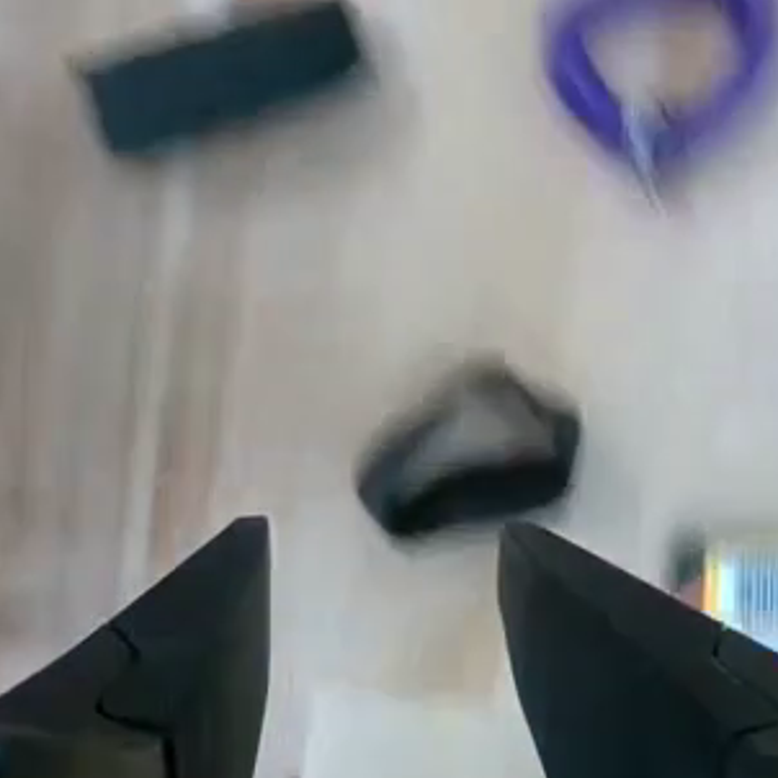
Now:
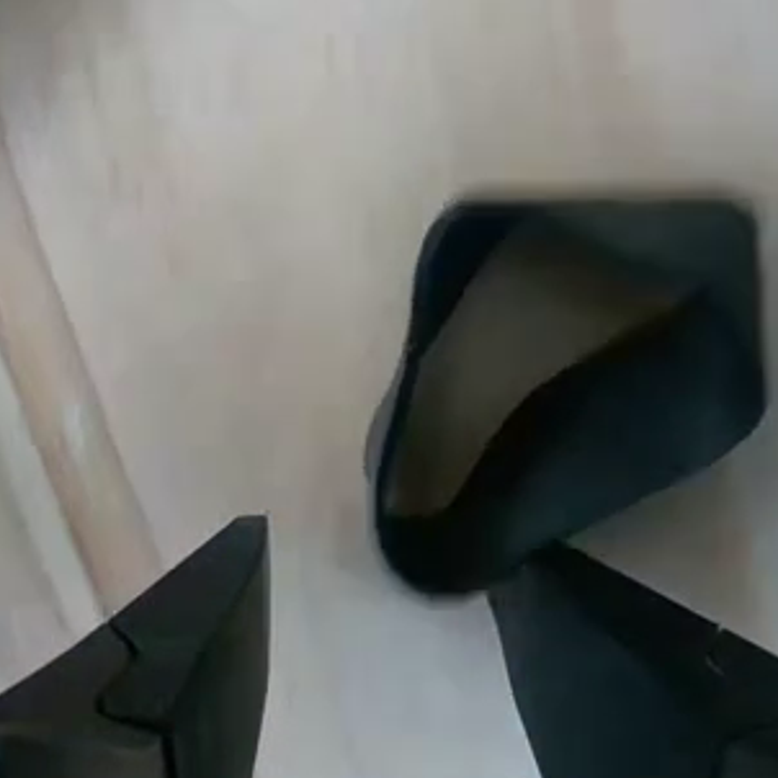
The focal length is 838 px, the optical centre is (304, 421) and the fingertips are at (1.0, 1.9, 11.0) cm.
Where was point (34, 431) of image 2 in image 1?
[171, 371]
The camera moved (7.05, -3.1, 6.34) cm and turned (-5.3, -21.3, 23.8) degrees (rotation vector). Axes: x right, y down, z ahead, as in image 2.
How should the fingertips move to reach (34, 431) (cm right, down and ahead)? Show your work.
In image 1: (171, 371)
Lens distortion: small
Without the rotation = (171, 371) rotated by (5.3, 21.3, -23.8) degrees = (452, 287)
Shift in x = 452 − 34 = 418 px
Pixels from centre = 452 − 304 = 148 px
Depth = (focal length × move right − pixels from centre × move ahead) / shift = (838 × 7.05 − 148 × 6.34) / 418 = (5907.9 − 938.32) / 418 = 4969.58 / 418 = 11.9 cm
Right of the camera = (x − centre x) × depth / focal length = (34 − 304) × 11.9 / 838 = -3.8 cm
Down from the camera = (y − centre y) × depth / focal length = (431 − 421) × 11.9 / 838 = 0.1 cm
Offset = (right, down, depth) − fingertips = (-3.8, 0.1, 11.9) − (1.0, 1.9, 11.0) = (-4.8, -1.8, 0.9) cm
Between the fingers? maybe
